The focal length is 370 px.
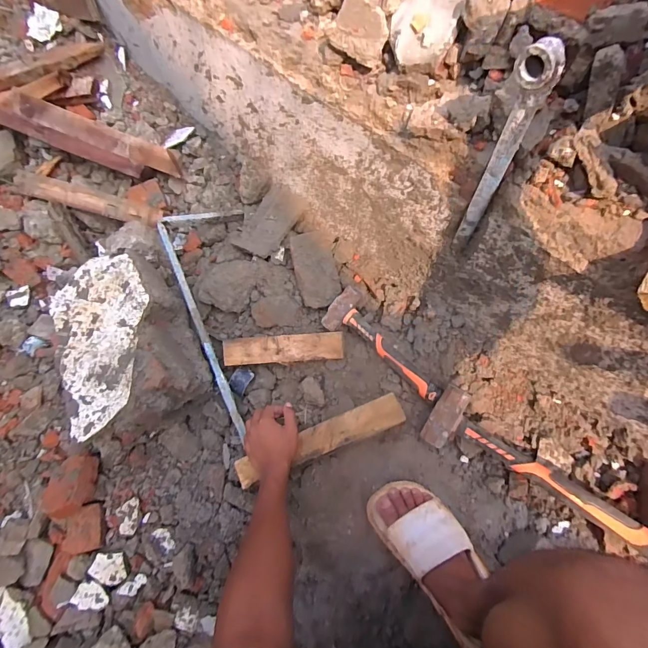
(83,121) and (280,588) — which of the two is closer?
(280,588)

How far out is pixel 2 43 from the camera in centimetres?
109.2

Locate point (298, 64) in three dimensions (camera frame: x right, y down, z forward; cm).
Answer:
(-4.0, -40.9, 57.8)

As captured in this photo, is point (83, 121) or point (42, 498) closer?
point (42, 498)

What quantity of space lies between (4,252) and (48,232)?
0.108 m

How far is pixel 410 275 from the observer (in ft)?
2.423

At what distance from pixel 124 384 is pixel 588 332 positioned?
75.0cm

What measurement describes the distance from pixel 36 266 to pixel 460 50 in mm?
999

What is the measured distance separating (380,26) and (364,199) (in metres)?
0.250

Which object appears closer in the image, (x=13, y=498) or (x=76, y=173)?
(x=13, y=498)

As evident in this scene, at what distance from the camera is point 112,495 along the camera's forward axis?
28.31 inches

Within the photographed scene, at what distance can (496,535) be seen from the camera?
62.5 centimetres

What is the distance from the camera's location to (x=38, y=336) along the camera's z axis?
0.834 m

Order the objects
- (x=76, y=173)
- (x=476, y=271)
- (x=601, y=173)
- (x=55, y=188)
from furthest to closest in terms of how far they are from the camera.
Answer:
(x=76, y=173) > (x=55, y=188) > (x=476, y=271) > (x=601, y=173)

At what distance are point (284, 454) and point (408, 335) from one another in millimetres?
337

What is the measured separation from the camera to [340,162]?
2.133 ft

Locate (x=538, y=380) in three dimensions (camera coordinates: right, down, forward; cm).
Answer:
(38.2, 10.0, 65.5)

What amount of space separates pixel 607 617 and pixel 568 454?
0.483 metres

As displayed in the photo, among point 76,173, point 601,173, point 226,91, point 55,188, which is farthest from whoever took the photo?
point 76,173

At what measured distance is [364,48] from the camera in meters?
0.495

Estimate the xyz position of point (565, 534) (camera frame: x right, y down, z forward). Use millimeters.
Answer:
(393, 344, 598)

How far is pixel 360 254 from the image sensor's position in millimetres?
824

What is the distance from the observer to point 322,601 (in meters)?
0.627
